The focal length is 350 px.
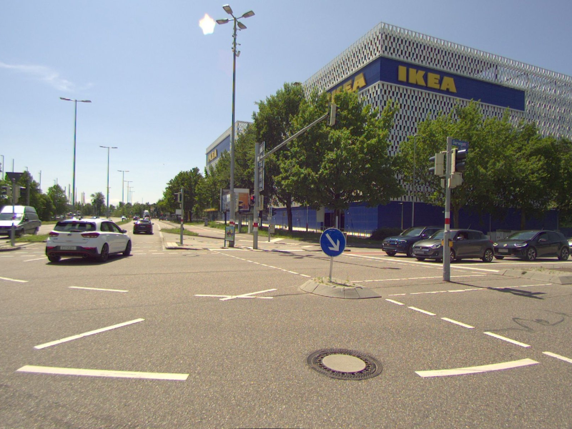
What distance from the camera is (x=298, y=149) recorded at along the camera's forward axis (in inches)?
1451

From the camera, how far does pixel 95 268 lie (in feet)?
32.6

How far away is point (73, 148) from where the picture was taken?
3261 cm

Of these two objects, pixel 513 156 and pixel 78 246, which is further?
pixel 513 156

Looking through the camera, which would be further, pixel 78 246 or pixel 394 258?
pixel 394 258

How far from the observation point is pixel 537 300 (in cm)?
698

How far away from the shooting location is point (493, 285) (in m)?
8.47

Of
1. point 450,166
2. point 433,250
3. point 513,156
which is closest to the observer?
point 450,166

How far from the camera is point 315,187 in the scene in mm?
35766

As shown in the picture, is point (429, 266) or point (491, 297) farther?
point (429, 266)

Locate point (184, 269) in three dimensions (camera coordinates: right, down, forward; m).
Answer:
(-2.96, 1.52, 10.10)

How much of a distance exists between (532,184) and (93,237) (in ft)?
133

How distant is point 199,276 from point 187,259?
4026 mm

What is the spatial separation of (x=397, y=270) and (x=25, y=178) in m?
85.1

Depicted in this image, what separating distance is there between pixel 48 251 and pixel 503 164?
116 ft

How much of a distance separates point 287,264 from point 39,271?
23.3ft

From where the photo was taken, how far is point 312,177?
33622 millimetres

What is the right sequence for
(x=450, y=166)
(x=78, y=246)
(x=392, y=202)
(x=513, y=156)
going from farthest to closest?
1. (x=392, y=202)
2. (x=513, y=156)
3. (x=78, y=246)
4. (x=450, y=166)

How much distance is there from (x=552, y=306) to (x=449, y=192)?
106 ft

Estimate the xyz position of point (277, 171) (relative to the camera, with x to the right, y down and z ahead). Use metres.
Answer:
(-1.00, -4.95, 42.36)

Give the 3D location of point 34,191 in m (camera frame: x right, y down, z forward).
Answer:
(-55.08, -4.79, 74.63)

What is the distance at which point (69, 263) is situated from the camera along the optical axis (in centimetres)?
1083

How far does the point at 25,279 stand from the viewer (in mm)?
7817
